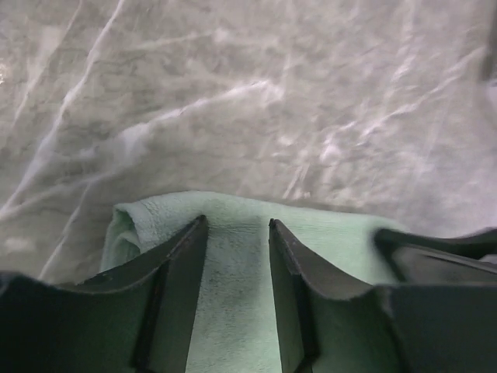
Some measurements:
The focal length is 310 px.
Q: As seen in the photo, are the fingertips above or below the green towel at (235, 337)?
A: above
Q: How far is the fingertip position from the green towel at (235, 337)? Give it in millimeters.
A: 74
